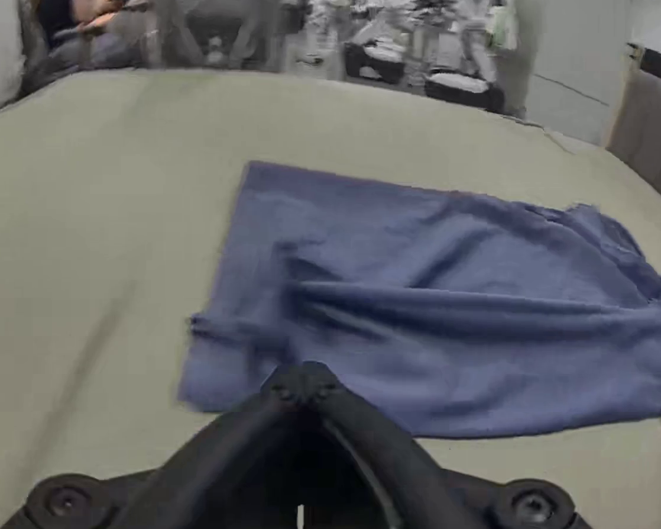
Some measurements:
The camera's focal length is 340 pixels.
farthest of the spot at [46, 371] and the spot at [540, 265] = the spot at [540, 265]
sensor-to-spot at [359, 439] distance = 8 cm
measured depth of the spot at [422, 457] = 7 cm
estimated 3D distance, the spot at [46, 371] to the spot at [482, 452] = 29 cm
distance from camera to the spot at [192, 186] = 36 cm
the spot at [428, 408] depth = 20 cm
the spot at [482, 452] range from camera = 19 cm
